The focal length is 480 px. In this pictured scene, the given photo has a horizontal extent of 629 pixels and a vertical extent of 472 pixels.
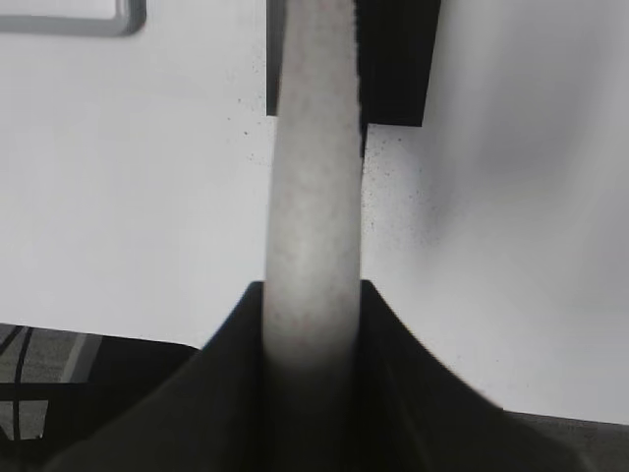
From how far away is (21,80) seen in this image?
0.254 metres

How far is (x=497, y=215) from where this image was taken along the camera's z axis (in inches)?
10.36

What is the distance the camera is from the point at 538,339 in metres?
0.298

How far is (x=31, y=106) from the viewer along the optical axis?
0.260m

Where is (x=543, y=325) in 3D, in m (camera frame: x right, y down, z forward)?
(0.137, 0.065, 0.293)

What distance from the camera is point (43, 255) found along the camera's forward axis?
1.001 feet

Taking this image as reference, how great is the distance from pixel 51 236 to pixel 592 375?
1.139ft

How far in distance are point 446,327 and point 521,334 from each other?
45 mm

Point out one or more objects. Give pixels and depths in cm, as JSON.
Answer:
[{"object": "handle", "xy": [313, 177], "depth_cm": 8.3}, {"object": "stand", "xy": [398, 59], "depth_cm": 22.7}]

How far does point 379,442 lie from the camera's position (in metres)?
0.074

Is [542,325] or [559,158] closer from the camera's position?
[559,158]

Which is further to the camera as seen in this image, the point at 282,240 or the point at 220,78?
the point at 220,78

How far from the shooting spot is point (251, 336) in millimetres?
90

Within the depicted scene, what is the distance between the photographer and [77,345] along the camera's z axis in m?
0.641

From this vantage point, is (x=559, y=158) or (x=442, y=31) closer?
(x=442, y=31)

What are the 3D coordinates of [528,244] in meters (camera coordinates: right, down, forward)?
(0.117, 0.015, 0.269)

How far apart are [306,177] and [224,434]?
0.042 metres
